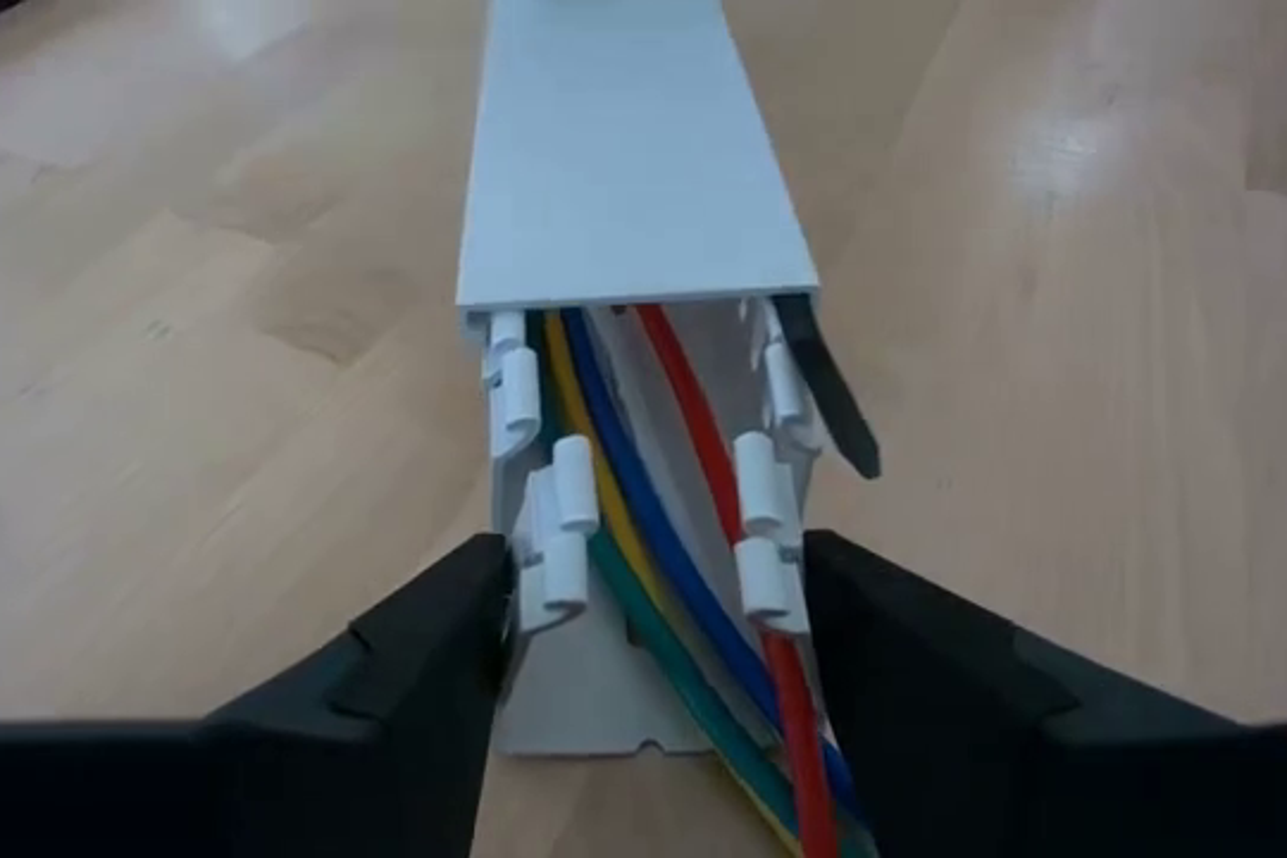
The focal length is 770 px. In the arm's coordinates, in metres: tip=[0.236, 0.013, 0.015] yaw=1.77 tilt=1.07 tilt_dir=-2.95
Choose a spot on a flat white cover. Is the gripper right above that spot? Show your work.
Flat white cover: pixel (625, 156)
Going straight down, the gripper lands at: (666, 570)
Error right in the picture ≈ -0.006 m
Error up in the picture ≈ 0.050 m
Picture right, in the arm's axes = (cos(yaw), sin(yaw)) = (cos(1.77), sin(1.77)) = (-0.198, 0.980)
Picture up, in the arm's axes = (-sin(yaw), cos(yaw)) = (-0.980, -0.198)
Move = error right × picture right + error up × picture up = -0.006 × (-0.198, 0.980) + 0.050 × (-0.980, -0.198) = (-0.048, -0.016) m
Goal = tip + move = (0.236, 0.013) + (-0.048, -0.016) = (0.188, -0.003) m
Distance to move = √((-0.048)² + (-0.016)²) = 0.051 m
Lined up (within 0.02 m)? 0.051 ≥ 0.02, so no
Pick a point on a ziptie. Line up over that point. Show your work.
Ziptie: pixel (835, 399)
Going straight down, the gripper lands at: (666, 570)
Error right in the picture ≈ 0.019 m
Error up in the picture ≈ 0.007 m
Picture right, in the arm's axes = (cos(yaw), sin(yaw)) = (cos(1.77), sin(1.77)) = (-0.198, 0.980)
Picture up, in the arm's axes = (-sin(yaw), cos(yaw)) = (-0.980, -0.198)
Move = error right × picture right + error up × picture up = 0.019 × (-0.198, 0.980) + 0.007 × (-0.980, -0.198) = (-0.011, 0.017) m
Goal = tip + move = (0.236, 0.013) + (-0.011, 0.017) = (0.225, 0.030) m
Distance to move = √((-0.011)² + 0.017²) = 0.02025 m
Lined up already (within 0.02 m)? 0.02025 ≥ 0.02, so no
